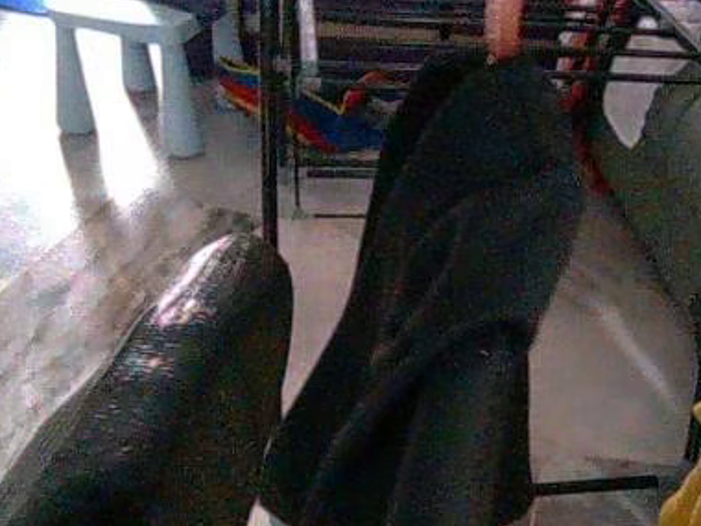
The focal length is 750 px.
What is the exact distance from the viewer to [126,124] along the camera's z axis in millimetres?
1630

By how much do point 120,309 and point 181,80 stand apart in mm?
490

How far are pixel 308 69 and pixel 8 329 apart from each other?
685 millimetres

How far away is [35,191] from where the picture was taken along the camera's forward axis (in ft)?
4.71

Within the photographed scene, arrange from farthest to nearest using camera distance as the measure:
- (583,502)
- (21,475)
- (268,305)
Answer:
(583,502) > (268,305) > (21,475)

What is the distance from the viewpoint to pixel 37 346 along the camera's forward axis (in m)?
1.15

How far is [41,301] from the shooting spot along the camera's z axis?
121.6 centimetres

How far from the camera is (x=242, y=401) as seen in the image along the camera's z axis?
0.08 m

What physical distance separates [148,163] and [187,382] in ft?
4.97

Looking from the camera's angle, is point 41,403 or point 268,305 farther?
point 41,403

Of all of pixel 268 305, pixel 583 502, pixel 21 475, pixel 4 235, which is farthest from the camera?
pixel 4 235

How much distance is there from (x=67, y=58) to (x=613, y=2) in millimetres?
1019

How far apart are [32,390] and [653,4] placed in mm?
1005

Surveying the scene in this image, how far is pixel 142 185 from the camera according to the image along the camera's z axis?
1.47 meters

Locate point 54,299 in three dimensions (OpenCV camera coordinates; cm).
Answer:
(-46.1, 5.8, 122.1)

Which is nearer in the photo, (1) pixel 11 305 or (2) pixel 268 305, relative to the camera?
(2) pixel 268 305

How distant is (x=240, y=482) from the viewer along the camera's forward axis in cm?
8.2

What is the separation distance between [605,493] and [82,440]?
1016mm

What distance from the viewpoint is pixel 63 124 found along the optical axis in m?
1.57

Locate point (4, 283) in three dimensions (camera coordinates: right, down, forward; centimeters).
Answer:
(-54.5, 3.3, 124.3)

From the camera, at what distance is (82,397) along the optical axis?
2.74 inches

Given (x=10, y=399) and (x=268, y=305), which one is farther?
(x=10, y=399)

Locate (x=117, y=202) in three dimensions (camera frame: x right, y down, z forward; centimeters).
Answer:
(-42.6, -11.2, 142.2)
